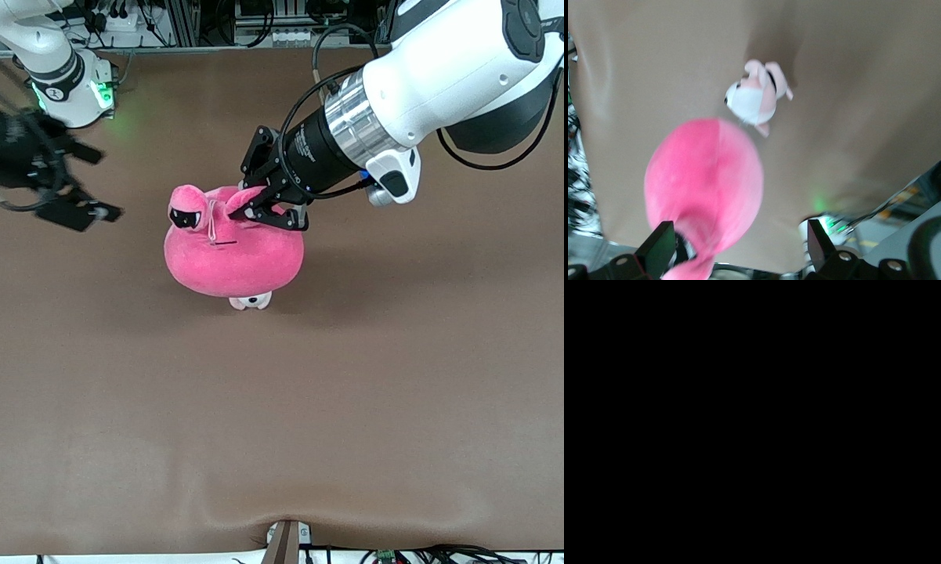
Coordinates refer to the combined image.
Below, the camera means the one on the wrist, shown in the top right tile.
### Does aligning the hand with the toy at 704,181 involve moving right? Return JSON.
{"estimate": false}

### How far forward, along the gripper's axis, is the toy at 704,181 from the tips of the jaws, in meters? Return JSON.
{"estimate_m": 0.075}

